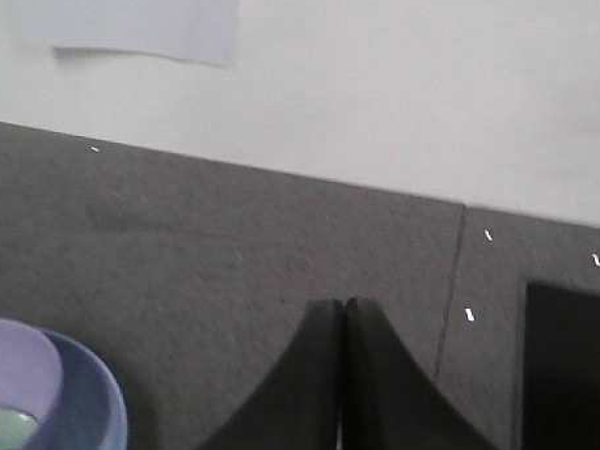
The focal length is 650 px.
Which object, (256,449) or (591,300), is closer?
(256,449)

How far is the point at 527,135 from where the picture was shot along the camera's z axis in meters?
0.560

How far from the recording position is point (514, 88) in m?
0.538

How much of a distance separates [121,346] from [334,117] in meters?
0.278

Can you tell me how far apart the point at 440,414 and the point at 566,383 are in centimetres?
41.2

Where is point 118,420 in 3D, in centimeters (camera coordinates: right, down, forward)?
(-10.5, 11.5, 40.3)

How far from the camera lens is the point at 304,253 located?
567 mm

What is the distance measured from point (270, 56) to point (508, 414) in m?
0.365

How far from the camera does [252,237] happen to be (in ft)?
1.920

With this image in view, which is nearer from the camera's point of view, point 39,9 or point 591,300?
point 591,300

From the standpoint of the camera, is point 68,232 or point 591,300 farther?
point 68,232

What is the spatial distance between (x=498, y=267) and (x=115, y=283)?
1.037ft

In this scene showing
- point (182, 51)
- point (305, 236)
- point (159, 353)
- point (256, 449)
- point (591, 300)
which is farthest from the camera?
point (182, 51)

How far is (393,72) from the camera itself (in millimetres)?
566

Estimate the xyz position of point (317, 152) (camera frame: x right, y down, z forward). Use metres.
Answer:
(0.018, -0.072, 0.642)

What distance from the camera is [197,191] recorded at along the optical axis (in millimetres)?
640

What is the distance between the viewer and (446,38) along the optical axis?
1.748ft

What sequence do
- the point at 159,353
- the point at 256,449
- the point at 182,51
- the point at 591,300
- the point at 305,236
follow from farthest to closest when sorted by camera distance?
1. the point at 182,51
2. the point at 305,236
3. the point at 591,300
4. the point at 159,353
5. the point at 256,449

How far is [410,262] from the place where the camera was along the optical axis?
1.824ft

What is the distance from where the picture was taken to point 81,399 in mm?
419

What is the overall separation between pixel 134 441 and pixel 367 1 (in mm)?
376

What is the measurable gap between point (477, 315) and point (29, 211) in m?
0.408

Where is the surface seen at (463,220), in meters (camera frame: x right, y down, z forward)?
(0.153, -0.004, 0.601)
